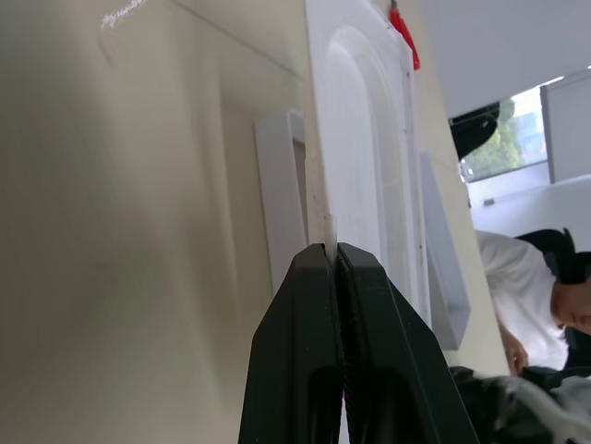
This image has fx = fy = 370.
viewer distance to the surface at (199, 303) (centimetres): 14.4
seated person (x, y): (526, 306)
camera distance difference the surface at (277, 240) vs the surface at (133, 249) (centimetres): 6.2
